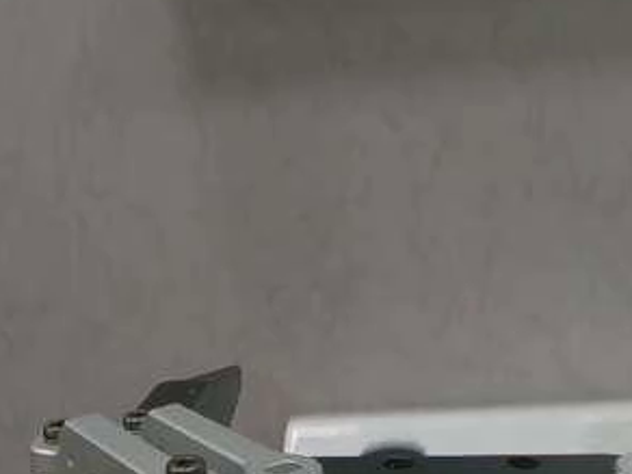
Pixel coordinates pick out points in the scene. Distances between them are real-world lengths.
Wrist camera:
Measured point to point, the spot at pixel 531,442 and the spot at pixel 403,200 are 189 millimeters apart.
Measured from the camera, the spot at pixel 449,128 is 578 millimeters away.
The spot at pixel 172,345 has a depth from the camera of 632 millimeters.
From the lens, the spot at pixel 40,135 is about 616 millimeters away.
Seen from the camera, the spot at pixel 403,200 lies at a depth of 590 millimeters.
